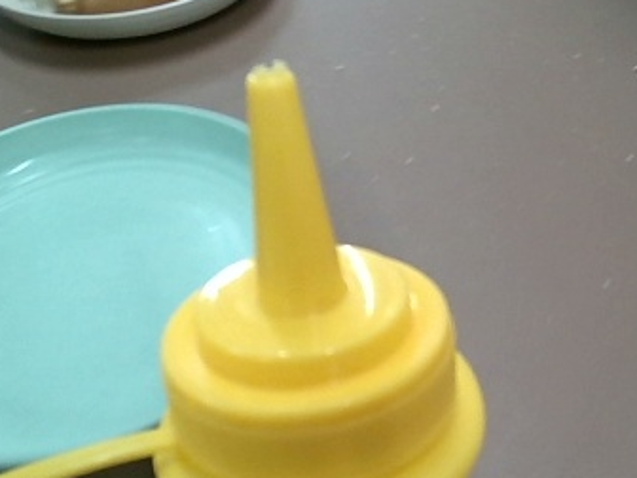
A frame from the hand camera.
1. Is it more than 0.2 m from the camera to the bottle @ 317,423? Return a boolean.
False
